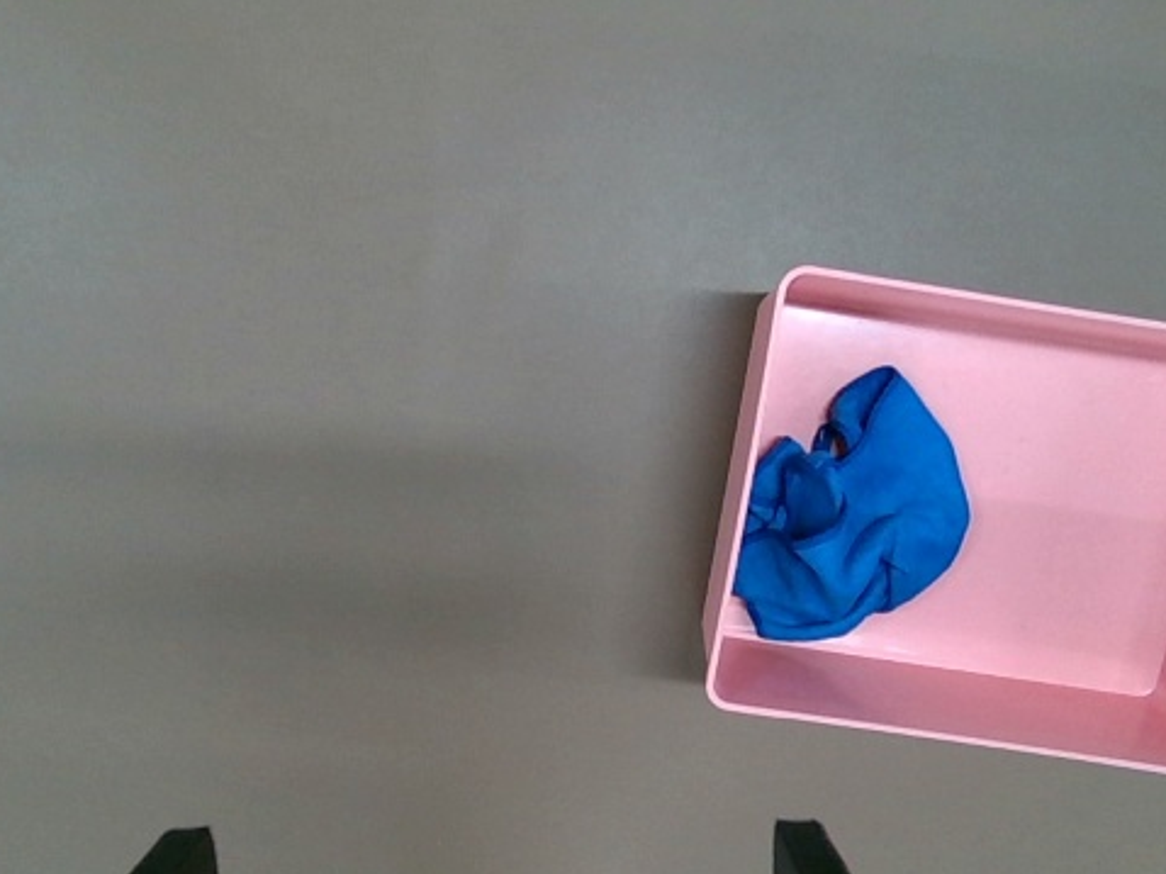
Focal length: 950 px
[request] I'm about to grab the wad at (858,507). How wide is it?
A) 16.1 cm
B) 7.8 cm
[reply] A) 16.1 cm
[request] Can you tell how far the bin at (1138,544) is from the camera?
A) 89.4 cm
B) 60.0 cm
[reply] B) 60.0 cm
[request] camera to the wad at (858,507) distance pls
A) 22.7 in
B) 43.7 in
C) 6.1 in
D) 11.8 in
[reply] A) 22.7 in
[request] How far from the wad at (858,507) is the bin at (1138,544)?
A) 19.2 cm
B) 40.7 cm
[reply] A) 19.2 cm
